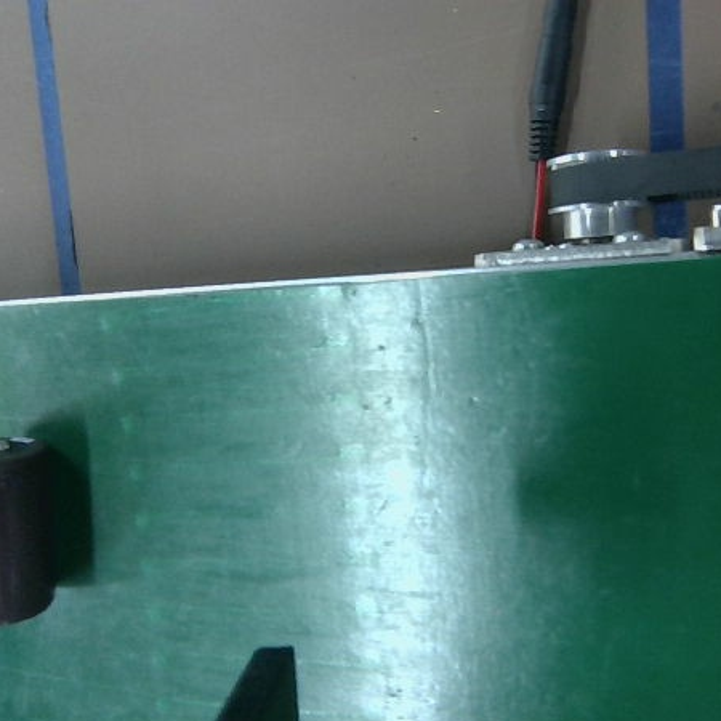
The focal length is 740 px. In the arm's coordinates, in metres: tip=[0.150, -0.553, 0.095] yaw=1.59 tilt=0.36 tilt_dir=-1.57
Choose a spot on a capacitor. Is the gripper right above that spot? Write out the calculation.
Capacitor: pixel (0, 569)
Spot straight below the gripper: (548, 610)
Gap right in the picture ≈ -0.166 m
Gap up in the picture ≈ -0.001 m
Picture right, in the arm's axes = (cos(yaw), sin(yaw)) = (cos(1.59), sin(1.59)) = (-0.019, 1.000)
Picture up, in the arm's axes = (-sin(yaw), cos(yaw)) = (-1.000, -0.019)
Move = gap right × picture right + gap up × picture up = -0.166 × (-0.019, 1.000) + (-0.001) × (-1.000, -0.019) = (0.004, -0.166) m
Goal = tip + move = (0.150, -0.553) + (0.004, -0.166) = (0.154, -0.719) m
Length of the move = √(0.004² + (-0.166)²) = 0.166 m
Lined up (within 0.02 m)? 0.166 ≥ 0.02, so no
